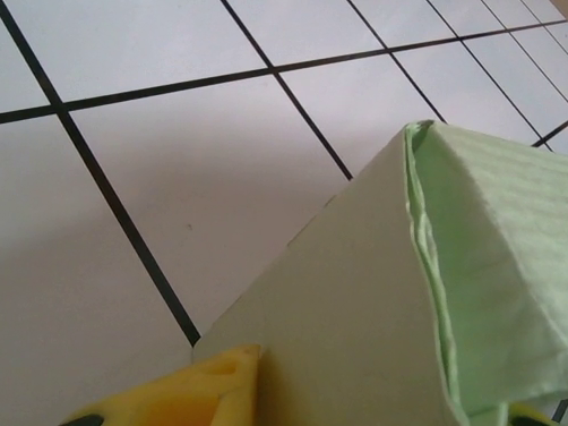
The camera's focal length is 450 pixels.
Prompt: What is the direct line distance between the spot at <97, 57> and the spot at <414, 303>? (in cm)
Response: Approx. 15.7 centimeters

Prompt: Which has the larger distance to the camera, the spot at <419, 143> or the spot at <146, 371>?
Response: The spot at <146, 371>

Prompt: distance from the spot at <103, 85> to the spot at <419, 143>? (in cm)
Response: Approx. 13.2 centimeters

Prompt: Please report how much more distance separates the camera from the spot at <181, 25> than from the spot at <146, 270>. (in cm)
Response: Approx. 6.1 centimeters

